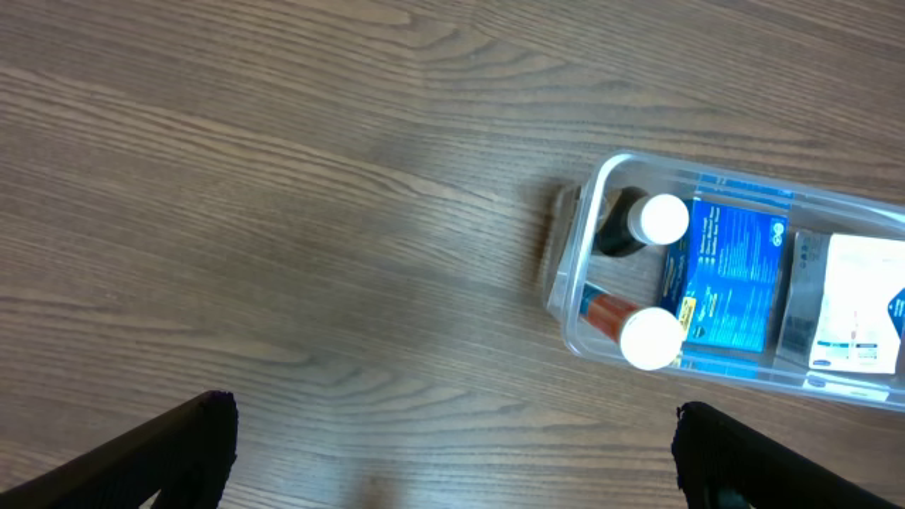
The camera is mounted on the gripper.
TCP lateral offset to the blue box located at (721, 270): right: 206 millimetres
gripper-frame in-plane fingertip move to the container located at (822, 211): right: 261 millimetres / down: 41 millimetres
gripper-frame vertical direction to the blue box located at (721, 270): down
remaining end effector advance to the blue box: 241 millimetres
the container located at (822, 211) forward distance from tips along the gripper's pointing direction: 233 millimetres
